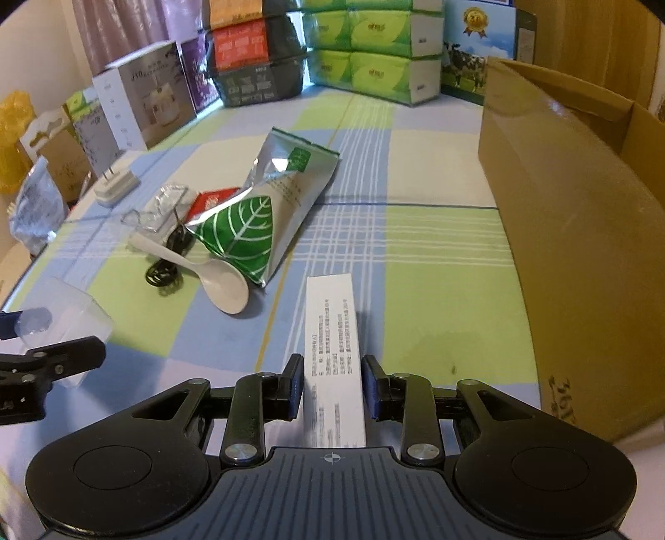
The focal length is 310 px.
<question>Find the distance between the big open cardboard box at x=574, y=233 and the camera.
[1] 7 centimetres
[2] 12 centimetres
[3] 20 centimetres
[4] 5 centimetres</question>
<answer>2</answer>
<question>Camera-to-surface at x=512, y=220 range?
[1] 22 centimetres
[2] 42 centimetres</question>
<answer>1</answer>
<question>how far past the surface at x=96, y=408 is the surface at x=153, y=98, depth-wise
[1] 193 centimetres
[2] 49 centimetres
[3] 97 centimetres
[4] 25 centimetres</question>
<answer>4</answer>
<question>how far away is the long white carton at x=333, y=332 from the camera in this shot
[1] 13 centimetres
[2] 7 centimetres
[3] 3 centimetres</question>
<answer>1</answer>
<question>The surface at x=417, y=312 or the surface at x=278, y=73, farther from camera?
[1] the surface at x=417, y=312
[2] the surface at x=278, y=73</question>
<answer>2</answer>
<question>How far back from the lens is the surface at x=158, y=242?
[1] 41 centimetres
[2] 26 centimetres</question>
<answer>2</answer>
